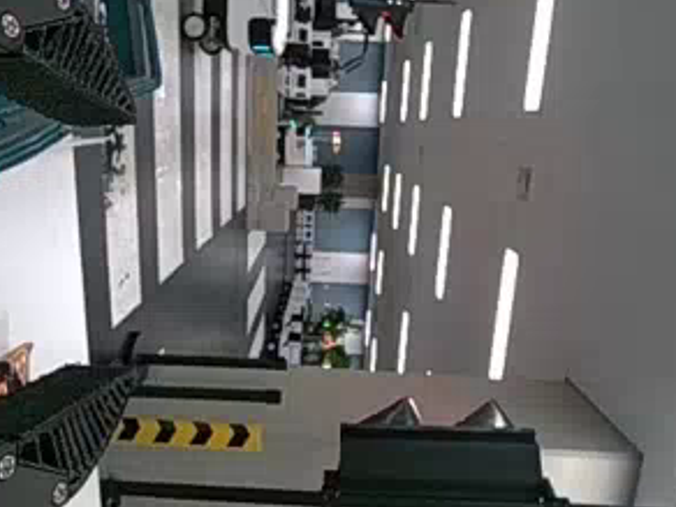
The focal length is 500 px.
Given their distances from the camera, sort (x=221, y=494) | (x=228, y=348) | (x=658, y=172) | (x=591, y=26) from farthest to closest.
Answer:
(x=228, y=348) > (x=591, y=26) > (x=658, y=172) > (x=221, y=494)

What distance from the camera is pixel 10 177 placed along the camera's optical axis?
507 mm

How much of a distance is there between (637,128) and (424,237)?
16.953ft

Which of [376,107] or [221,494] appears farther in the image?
[376,107]

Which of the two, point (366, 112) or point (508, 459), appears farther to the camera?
point (366, 112)

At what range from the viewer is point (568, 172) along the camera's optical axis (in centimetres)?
345.0

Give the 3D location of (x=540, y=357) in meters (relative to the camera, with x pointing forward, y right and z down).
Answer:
(3.728, 1.465, 0.758)

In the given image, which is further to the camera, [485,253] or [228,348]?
[228,348]

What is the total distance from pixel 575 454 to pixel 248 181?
5.07 metres

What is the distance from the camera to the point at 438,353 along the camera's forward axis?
6722 millimetres

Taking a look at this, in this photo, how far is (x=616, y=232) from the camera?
9.364 ft

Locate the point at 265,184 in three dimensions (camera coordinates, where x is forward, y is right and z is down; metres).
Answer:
(7.322, -1.078, -1.021)

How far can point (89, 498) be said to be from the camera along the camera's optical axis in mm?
733

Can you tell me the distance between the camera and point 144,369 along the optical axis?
2.89 m

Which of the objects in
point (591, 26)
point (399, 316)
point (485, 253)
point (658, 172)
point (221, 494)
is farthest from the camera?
point (399, 316)

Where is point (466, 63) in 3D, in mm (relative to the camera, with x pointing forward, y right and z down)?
(6084, 1540, -2293)

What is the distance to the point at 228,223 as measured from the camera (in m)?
5.46

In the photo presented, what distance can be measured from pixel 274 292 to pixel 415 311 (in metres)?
3.85

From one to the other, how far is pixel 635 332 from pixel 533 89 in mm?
2201

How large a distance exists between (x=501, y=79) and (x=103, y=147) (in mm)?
3878

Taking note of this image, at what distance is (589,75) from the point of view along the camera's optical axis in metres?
3.24

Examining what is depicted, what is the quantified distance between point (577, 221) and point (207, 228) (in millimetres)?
2975

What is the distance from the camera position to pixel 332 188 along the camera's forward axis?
13.01 m
